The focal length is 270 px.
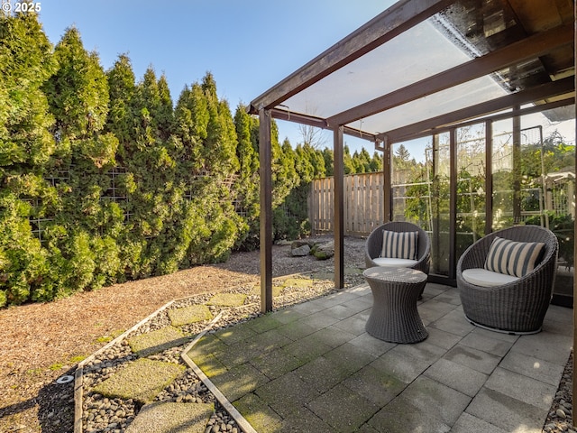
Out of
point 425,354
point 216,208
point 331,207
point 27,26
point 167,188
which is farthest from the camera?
point 331,207

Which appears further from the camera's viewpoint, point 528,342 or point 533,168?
point 533,168

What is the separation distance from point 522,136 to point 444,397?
3.40 meters

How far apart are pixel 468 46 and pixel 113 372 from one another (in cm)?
397

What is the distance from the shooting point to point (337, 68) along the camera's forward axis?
2.31m

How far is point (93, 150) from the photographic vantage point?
3914 millimetres

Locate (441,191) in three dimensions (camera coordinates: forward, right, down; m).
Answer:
(4.19, 2.37, -0.38)

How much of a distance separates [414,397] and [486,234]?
290 centimetres

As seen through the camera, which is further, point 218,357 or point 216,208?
point 216,208

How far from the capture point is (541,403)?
1625 mm

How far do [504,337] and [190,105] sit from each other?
18.8ft

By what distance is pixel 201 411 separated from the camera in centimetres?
162

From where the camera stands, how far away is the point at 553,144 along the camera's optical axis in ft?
10.6

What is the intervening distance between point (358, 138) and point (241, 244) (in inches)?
150

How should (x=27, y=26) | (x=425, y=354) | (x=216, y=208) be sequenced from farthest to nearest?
(x=216, y=208), (x=27, y=26), (x=425, y=354)

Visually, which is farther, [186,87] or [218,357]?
[186,87]

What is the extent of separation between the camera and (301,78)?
8.43ft

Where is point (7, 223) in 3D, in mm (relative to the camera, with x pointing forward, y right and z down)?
(3250, -3382, 81)

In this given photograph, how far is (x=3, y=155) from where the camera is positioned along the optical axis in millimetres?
3152

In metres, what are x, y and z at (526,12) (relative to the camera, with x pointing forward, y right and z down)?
(2.05, 1.80, -1.55)

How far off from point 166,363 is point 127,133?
375cm

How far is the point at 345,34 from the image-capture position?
216 cm

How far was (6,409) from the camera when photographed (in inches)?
68.7
